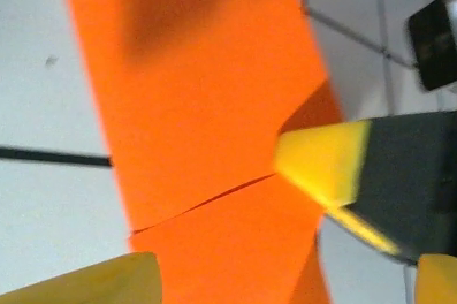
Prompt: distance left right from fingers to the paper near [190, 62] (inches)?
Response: left by 1.5 inches

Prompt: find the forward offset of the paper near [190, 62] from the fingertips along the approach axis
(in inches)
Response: 4.2 inches

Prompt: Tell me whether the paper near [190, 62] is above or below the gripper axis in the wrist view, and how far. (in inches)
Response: up by 0.3 inches

